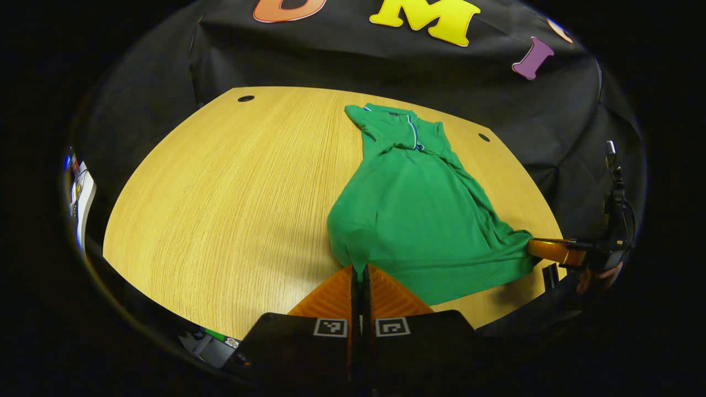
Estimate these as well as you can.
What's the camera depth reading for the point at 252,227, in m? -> approximately 0.184 m
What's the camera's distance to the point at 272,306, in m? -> approximately 0.136 m
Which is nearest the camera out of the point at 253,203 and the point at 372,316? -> the point at 372,316
